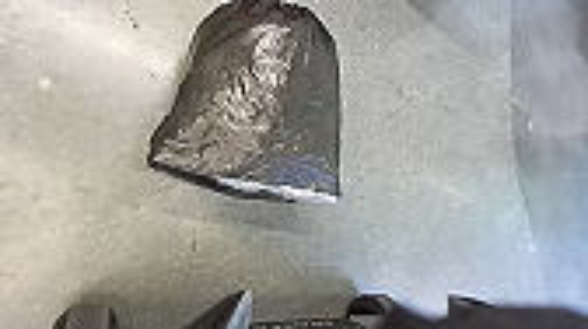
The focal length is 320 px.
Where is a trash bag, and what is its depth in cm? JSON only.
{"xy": [246, 138], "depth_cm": 47.8}
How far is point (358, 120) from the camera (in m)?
0.83
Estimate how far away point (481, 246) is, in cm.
110.1
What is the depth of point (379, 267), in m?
0.84
